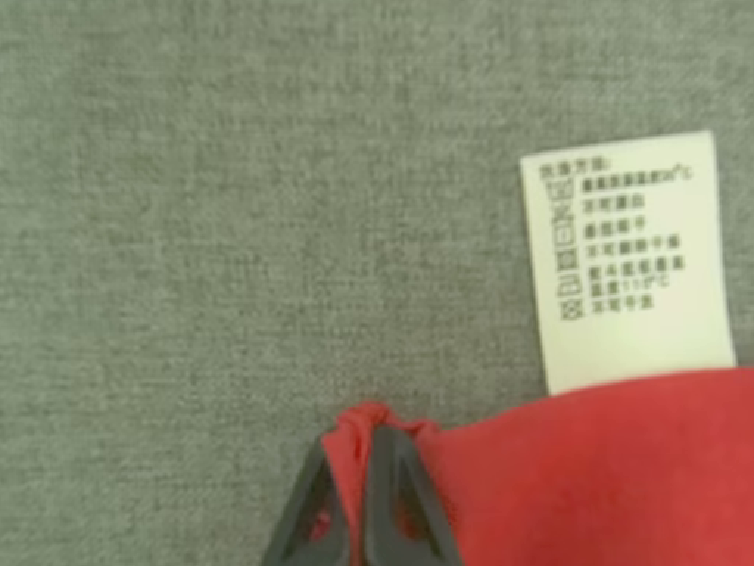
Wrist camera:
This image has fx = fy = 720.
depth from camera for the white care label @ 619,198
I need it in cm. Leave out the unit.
9.0

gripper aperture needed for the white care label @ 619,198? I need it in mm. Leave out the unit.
25

